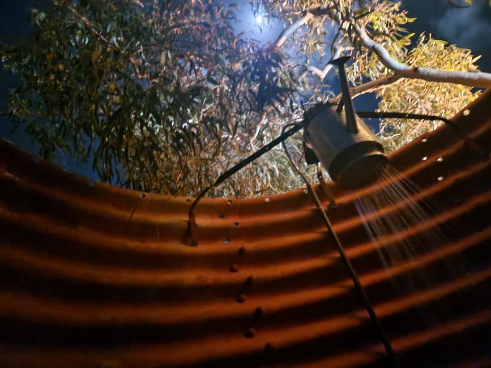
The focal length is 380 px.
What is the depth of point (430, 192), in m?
0.88
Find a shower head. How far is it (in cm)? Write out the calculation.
Position in the image: (344, 140)
Edge pixels: (330, 61), (359, 186)
Span in pixels = √((359 - 330)² + (186 - 61)²) = 128 px
Real span ≈ 28.3 cm
Depth = focal length × real span / span in pixels = 380 × 28.3 / 128 = 84.0 cm
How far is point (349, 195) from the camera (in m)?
0.98
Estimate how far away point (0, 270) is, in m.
0.62
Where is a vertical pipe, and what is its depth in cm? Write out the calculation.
Position in the image: (346, 95)
Edge pixels: (339, 58), (353, 133)
Span in pixels = √((353 - 339)² + (133 - 58)²) = 76 px
Real span ≈ 16.8 cm
Depth = focal length × real span / span in pixels = 380 × 16.8 / 76 = 84.0 cm
